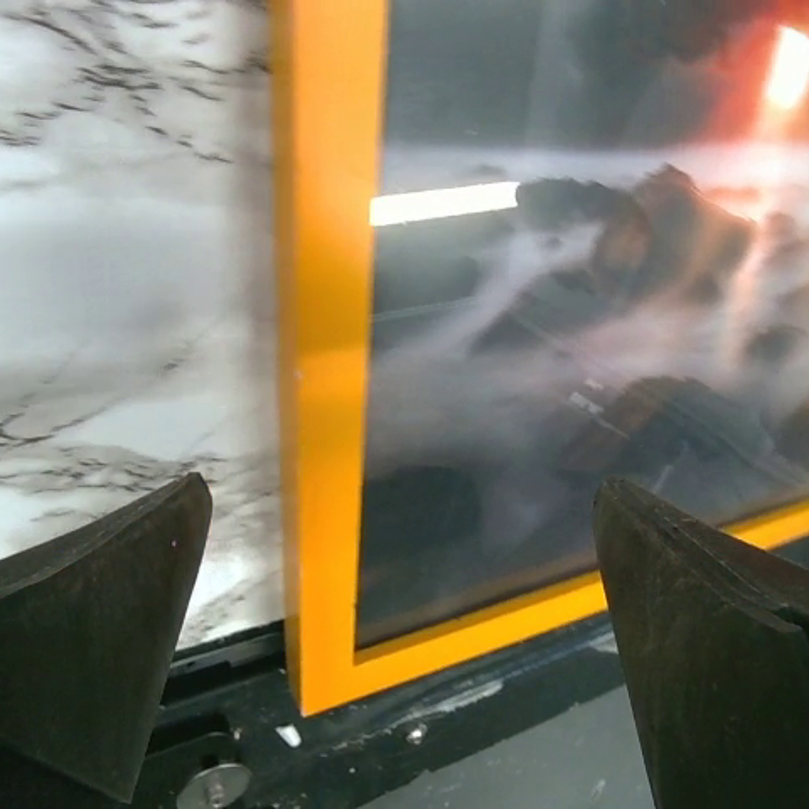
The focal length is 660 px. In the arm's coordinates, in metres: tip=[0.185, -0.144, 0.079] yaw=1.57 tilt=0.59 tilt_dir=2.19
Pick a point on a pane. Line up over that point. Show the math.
Pane: pixel (658, 290)
Spot straight below the gripper: (326, 398)
Gap right in the image ≈ 0.133 m
Gap up in the image ≈ 0.005 m
Image right, in the arm's axes = (cos(yaw), sin(yaw)) = (cos(1.57), sin(1.57)) = (0.001, 1.000)
Image up, in the arm's axes = (-sin(yaw), cos(yaw)) = (-1.000, 0.001)
Move = gap right × image right + gap up × image up = 0.133 × (0.001, 1.000) + 0.005 × (-1.000, 0.001) = (-0.005, 0.133) m
Goal = tip + move = (0.185, -0.144) + (-0.005, 0.133) = (0.180, -0.011) m
Distance to move = √((-0.005)² + 0.133²) = 0.133 m
Lined up already (within 0.02 m)? 0.133 ≥ 0.02, so no
